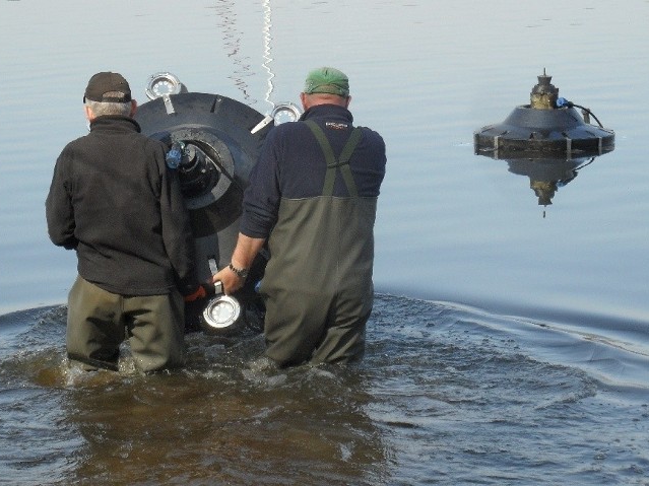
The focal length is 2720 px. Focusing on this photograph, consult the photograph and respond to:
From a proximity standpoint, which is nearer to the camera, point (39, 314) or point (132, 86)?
point (39, 314)

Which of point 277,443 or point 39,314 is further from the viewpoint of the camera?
point 39,314

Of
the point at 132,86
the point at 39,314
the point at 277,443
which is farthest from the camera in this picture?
the point at 132,86

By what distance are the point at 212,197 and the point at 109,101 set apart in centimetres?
153

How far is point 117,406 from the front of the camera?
47.8 feet

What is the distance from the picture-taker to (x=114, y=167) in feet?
46.9

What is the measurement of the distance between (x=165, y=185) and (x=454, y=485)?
3254 millimetres

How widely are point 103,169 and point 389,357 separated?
106 inches

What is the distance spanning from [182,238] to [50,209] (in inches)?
28.4

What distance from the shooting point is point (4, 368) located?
53.7 feet

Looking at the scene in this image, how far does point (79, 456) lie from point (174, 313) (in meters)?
2.09

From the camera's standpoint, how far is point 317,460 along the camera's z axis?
12.7 metres

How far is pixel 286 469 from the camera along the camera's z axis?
40.6 ft

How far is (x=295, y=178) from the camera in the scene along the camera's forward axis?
14.4 meters

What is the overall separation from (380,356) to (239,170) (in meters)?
1.40

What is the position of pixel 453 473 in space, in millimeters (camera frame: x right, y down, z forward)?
(574, 1026, 12118)

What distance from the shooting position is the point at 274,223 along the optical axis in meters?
14.8

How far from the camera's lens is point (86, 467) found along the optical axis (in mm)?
12670

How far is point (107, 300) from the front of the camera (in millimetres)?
14654

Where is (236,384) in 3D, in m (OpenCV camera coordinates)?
(-0.50, 0.79, 15.27)

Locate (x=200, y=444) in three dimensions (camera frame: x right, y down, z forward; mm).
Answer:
(-601, 980, 13194)

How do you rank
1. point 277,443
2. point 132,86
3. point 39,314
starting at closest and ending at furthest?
point 277,443 → point 39,314 → point 132,86

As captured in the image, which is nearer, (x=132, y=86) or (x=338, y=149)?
(x=338, y=149)
